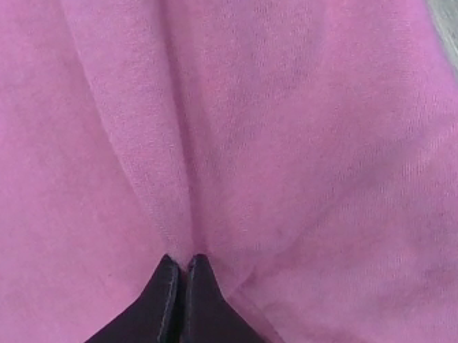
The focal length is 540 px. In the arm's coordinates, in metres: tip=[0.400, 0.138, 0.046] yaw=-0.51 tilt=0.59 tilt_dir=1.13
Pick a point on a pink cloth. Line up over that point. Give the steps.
Pink cloth: at (49, 77)
Going straight down, the gripper lands at: (190, 241)
Error right in the image: about -0.042 m
Error up in the image: about 0.050 m
Image right, in the arm's axes = (cos(yaw), sin(yaw)) = (cos(-0.51), sin(-0.51)) = (0.873, -0.488)
Image up, in the arm's axes = (-sin(yaw), cos(yaw)) = (0.488, 0.873)
Move = error right * image right + error up * image up = -0.042 * (0.873, -0.488) + 0.050 * (0.488, 0.873) = (-0.012, 0.064) m
New position = tip + move = (0.400, 0.138) + (-0.012, 0.064) = (0.388, 0.202) m
Distance to move = sqrt((-0.012)^2 + 0.064^2) = 0.065 m
Lined up before the move (within 0.02 m)? 0.065 >= 0.02, so no
